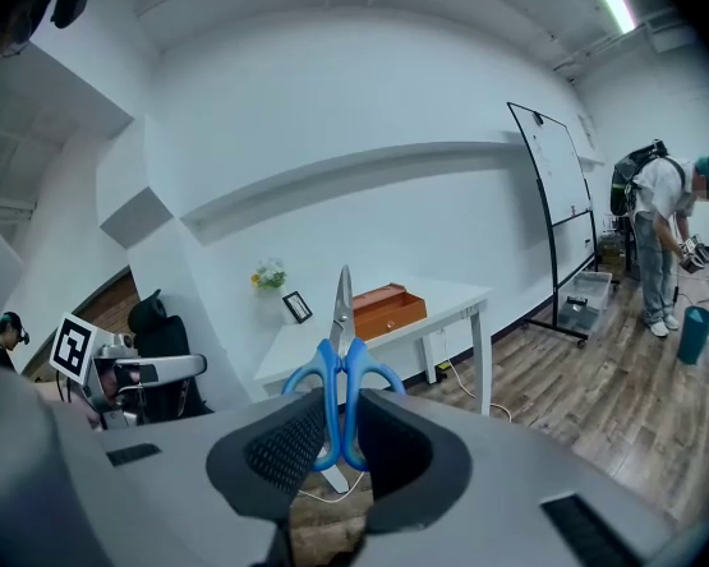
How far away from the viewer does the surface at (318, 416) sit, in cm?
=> 9.1 centimeters.
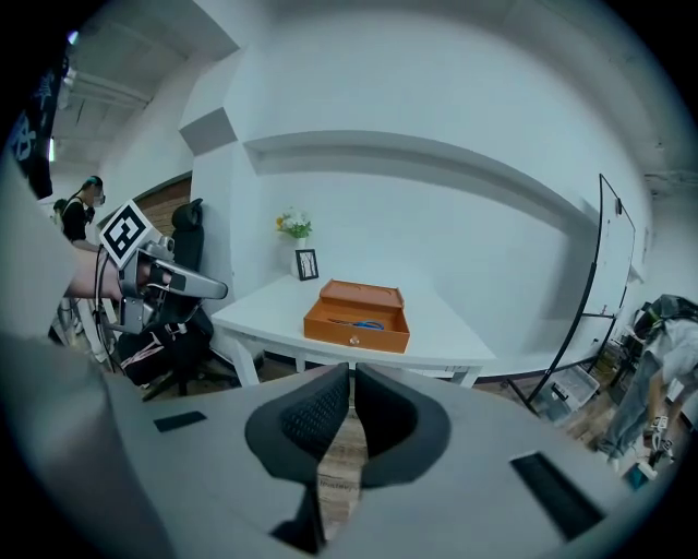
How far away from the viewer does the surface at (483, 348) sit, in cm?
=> 38.2 centimeters.
